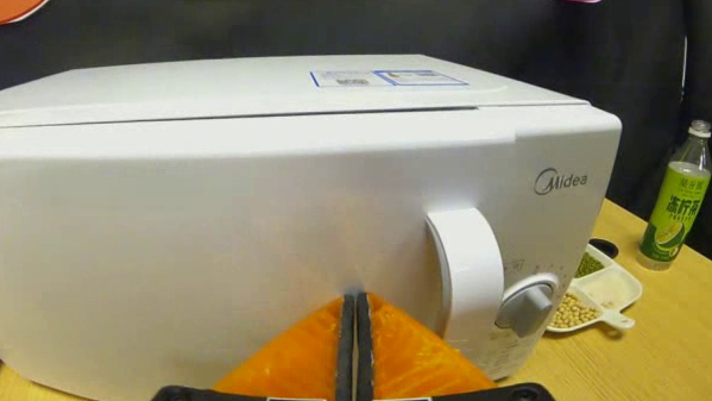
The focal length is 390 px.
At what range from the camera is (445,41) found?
0.49 metres

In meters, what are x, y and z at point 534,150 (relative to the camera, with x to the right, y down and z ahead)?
(0.067, -0.019, 0.131)

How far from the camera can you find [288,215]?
12.3 centimetres

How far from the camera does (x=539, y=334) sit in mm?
209

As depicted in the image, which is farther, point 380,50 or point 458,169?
point 380,50

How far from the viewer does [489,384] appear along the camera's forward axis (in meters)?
0.09

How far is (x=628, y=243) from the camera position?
0.41m

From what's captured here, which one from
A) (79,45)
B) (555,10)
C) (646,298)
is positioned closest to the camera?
(646,298)

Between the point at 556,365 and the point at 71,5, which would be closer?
the point at 556,365

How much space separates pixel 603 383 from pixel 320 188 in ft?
1.00

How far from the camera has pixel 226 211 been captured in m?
0.12

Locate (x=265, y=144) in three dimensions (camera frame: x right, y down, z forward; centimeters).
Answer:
(-2.7, -1.9, 11.1)

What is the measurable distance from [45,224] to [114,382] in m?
0.12

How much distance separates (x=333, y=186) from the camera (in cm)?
12.1

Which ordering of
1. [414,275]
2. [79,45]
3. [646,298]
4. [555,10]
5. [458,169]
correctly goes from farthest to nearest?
[555,10]
[79,45]
[646,298]
[414,275]
[458,169]

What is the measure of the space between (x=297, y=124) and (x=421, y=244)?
0.07 meters

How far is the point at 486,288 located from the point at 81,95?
210 mm

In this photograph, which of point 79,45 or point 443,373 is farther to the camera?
point 79,45

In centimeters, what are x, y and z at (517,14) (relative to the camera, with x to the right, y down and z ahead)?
(25.6, -31.8, 48.6)

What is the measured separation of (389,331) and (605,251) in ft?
1.34

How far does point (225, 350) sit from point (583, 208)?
0.18 m

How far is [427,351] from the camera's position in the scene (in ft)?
0.35

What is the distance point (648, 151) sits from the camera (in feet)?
2.16
